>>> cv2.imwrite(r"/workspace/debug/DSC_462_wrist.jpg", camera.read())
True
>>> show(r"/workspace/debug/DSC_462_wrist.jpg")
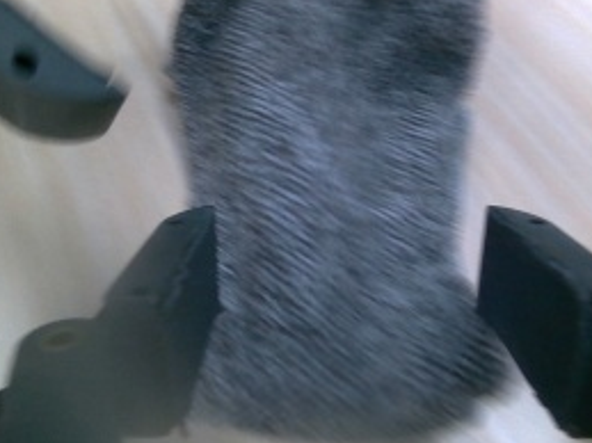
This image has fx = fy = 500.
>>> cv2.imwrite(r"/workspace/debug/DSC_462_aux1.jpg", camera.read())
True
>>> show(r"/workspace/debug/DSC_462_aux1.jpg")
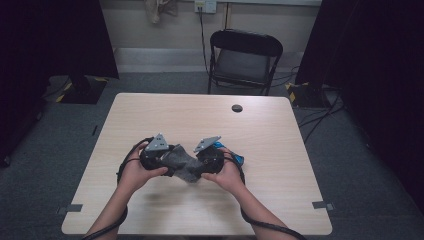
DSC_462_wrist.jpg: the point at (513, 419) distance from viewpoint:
13 centimetres
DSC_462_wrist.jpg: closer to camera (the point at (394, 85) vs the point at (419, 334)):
The point at (419, 334)
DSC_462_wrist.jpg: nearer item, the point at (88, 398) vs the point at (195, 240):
The point at (88, 398)
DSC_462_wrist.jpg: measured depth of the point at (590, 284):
7 centimetres
